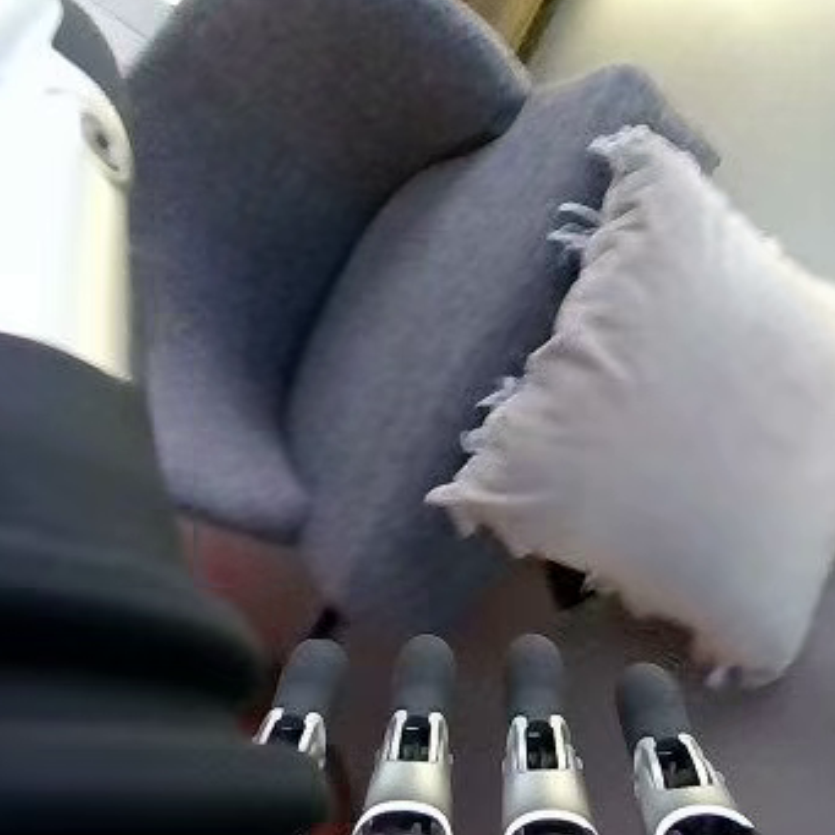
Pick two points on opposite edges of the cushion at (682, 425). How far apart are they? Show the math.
True size ~ 36.2 cm
Endpoints: (600, 589), (774, 243)
Apparent size = sqrt((774 - 600)**2 + (589 - 243)**2) = 387 px
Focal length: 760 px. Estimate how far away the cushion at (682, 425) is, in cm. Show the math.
Depth = focal length * true size / apparent size = 760 * 36.2 / 387 = 71.1 cm
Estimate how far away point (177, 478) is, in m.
0.892
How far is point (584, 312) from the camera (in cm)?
69.9
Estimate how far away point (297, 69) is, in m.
1.017
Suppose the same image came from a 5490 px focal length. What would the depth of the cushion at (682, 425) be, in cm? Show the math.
Depth = focal length * true size / apparent size = 5490 * 36.2 / 387 = 513.5 cm
